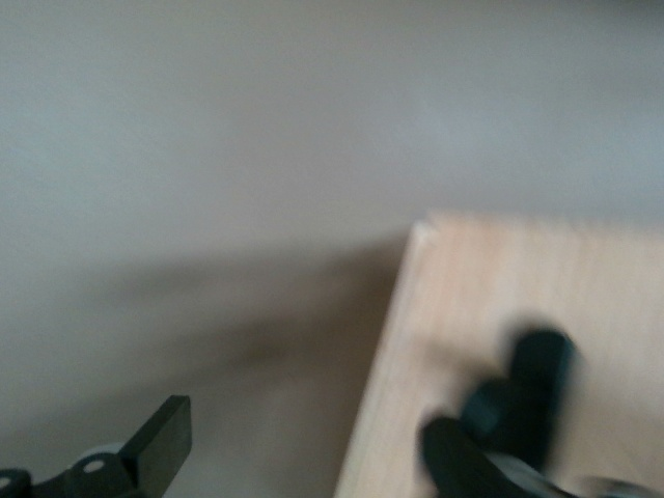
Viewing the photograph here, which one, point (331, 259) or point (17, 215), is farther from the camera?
point (331, 259)

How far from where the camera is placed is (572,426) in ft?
0.746

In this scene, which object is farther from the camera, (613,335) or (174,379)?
(174,379)

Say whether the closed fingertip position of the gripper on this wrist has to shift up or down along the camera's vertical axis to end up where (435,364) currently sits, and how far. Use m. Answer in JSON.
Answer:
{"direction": "down", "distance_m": 0.040}

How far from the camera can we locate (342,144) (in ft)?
1.219

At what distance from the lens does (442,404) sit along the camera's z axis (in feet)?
1.051

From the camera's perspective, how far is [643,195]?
1.931ft

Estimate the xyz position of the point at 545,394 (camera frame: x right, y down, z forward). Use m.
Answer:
(0.113, 0.075, 0.215)

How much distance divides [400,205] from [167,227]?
0.220 m

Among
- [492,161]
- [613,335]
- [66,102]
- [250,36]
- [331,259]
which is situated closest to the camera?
[613,335]

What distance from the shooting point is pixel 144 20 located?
0.960 feet

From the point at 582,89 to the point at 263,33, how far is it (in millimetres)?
411

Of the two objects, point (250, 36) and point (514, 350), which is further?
point (250, 36)

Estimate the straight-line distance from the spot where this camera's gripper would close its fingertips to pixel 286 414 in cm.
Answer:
24.0

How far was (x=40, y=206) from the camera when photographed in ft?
0.916

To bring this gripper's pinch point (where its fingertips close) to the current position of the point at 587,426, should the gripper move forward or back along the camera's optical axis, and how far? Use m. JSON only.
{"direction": "forward", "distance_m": 0.057}

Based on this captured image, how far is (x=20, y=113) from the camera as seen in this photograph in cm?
26.8

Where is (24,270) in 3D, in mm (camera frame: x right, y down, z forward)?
(-217, 11, 280)

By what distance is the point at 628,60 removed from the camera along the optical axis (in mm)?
535

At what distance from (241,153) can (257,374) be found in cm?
19.4

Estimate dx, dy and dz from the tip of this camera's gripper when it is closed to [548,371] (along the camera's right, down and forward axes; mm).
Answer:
(133, 14, 63)

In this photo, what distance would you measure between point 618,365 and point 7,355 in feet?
1.277

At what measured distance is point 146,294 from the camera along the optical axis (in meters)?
0.316

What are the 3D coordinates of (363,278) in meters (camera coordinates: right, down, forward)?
(0.028, 0.024, 0.398)

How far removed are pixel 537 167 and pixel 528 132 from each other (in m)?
0.045

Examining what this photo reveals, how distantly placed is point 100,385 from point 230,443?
0.122 metres

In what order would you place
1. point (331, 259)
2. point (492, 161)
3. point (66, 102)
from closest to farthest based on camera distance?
point (66, 102) < point (331, 259) < point (492, 161)
